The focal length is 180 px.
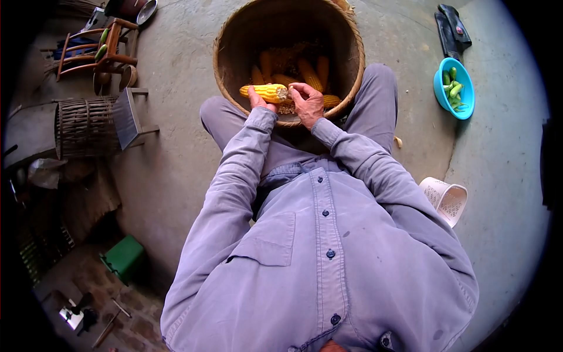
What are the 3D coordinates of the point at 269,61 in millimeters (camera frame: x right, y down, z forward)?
(-54, -515, 792)

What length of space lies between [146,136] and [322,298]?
141.5 centimetres

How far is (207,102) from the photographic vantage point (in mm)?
465

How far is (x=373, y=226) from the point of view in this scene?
20.4 centimetres

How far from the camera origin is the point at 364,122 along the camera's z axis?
1.476 feet

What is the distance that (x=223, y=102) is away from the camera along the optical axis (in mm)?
472

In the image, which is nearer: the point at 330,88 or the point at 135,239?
the point at 330,88

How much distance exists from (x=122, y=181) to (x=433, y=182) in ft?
8.168

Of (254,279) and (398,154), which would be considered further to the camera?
(398,154)

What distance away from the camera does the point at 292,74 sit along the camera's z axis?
79.4cm

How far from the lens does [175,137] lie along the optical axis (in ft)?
3.326

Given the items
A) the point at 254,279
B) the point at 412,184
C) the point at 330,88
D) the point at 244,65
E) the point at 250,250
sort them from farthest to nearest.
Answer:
1. the point at 330,88
2. the point at 244,65
3. the point at 412,184
4. the point at 250,250
5. the point at 254,279

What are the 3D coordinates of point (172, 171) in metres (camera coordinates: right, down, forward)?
(-0.752, 0.039, 1.101)

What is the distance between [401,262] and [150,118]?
1.467 metres

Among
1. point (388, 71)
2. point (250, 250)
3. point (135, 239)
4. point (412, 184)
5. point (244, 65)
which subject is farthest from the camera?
point (135, 239)

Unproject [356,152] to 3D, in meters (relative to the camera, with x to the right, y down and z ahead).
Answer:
(0.169, -0.029, 0.373)

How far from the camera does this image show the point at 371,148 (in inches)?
14.51

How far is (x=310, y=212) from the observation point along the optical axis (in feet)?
0.862

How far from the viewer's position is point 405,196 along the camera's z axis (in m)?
0.270

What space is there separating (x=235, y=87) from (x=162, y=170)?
2.968 ft

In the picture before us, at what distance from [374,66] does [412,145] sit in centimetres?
68.3

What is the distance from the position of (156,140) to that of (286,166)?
1076mm

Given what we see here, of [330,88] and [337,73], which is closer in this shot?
[337,73]
